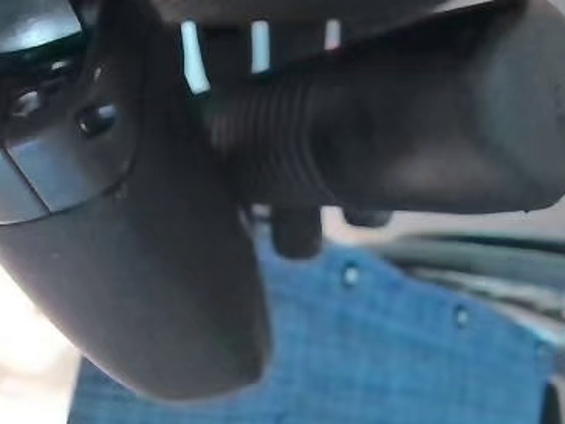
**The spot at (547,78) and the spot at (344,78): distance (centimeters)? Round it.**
About 3 centimeters.

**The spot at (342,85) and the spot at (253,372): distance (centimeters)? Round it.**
About 5 centimeters.

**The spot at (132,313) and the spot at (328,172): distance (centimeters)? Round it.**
About 4 centimeters.

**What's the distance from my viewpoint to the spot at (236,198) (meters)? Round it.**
About 0.08 meters.

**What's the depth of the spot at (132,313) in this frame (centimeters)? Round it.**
About 7 centimeters.

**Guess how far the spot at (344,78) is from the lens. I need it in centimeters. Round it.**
About 7 centimeters.

